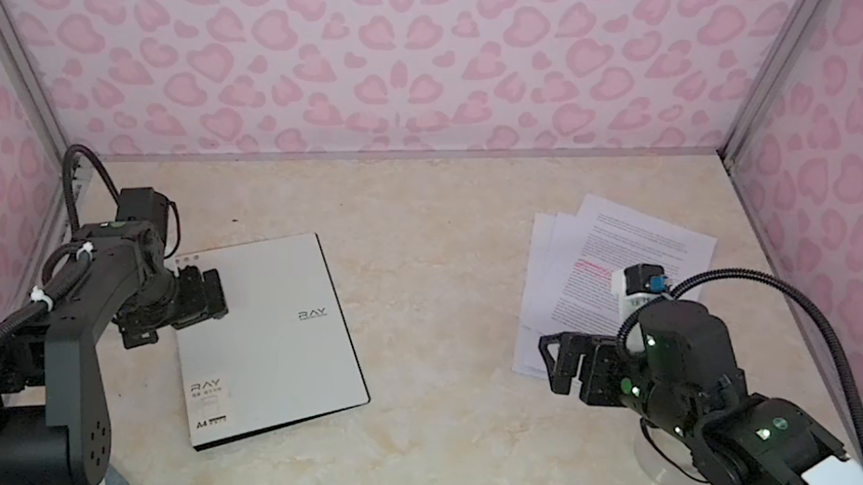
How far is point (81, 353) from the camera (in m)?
0.505
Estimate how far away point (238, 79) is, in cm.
113.6
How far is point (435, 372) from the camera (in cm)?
96.8
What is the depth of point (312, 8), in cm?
104.8
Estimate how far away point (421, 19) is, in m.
1.059
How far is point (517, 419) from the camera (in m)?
0.928
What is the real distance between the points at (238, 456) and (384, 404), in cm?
20.1
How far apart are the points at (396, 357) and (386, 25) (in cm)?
50.2
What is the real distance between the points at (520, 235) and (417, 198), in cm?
18.2
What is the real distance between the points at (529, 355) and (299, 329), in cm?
33.0
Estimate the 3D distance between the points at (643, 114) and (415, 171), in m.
0.408
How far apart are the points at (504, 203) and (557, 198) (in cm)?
9.4
